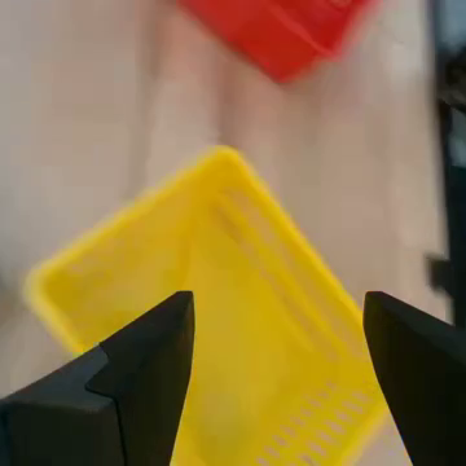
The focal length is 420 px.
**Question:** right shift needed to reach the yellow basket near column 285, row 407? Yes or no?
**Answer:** Yes

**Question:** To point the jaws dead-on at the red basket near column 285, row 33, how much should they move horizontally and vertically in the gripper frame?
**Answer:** 15mm right and 84mm up

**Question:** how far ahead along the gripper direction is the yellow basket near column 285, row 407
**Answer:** ~96mm

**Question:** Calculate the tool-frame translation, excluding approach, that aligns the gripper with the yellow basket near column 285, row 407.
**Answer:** 15mm right and 118mm down

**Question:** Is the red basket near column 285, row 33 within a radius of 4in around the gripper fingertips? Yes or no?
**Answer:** No

